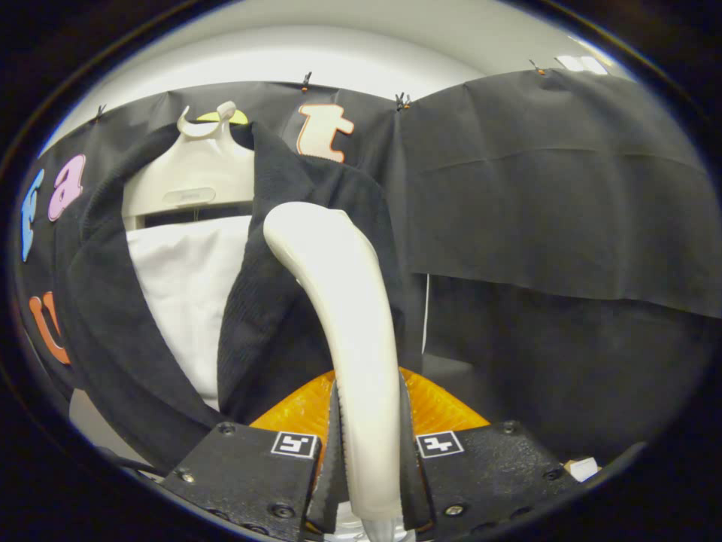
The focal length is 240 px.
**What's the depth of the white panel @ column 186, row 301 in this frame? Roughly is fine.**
It's 0.16 meters away.

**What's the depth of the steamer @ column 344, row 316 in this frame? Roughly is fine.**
It's 0.11 meters away.

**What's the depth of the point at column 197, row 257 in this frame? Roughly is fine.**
It's 0.17 meters away.

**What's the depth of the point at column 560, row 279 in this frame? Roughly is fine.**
It's 0.38 meters away.

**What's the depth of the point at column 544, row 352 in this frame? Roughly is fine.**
It's 0.45 meters away.

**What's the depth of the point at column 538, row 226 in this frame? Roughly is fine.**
It's 0.42 meters away.

